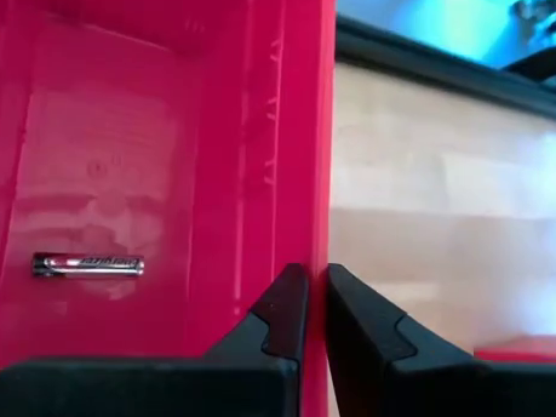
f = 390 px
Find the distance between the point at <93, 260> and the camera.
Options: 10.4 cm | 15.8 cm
15.8 cm
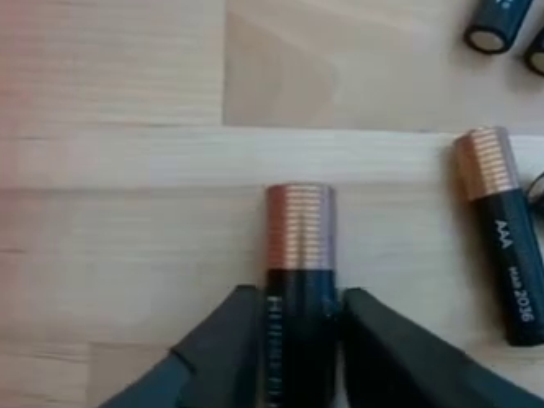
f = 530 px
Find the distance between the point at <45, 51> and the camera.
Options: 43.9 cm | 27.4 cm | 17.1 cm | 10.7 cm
10.7 cm
